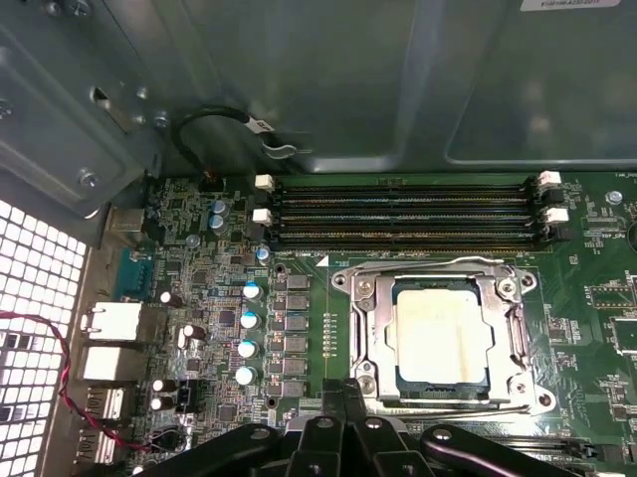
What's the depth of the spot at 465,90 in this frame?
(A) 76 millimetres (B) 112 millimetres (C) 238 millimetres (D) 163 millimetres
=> (D)
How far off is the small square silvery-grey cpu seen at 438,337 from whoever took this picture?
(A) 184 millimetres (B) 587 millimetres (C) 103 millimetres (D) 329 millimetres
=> (A)
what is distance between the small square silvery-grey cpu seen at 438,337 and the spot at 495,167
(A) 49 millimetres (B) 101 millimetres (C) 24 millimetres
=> (B)
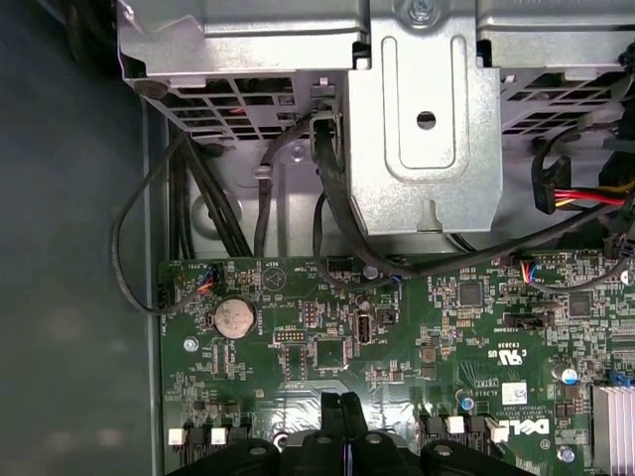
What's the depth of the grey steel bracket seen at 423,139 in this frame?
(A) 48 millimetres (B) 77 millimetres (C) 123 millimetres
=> (C)
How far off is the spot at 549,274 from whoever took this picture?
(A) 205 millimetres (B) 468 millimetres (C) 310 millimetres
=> (A)
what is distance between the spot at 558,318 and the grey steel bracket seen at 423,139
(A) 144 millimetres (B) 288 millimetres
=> (A)
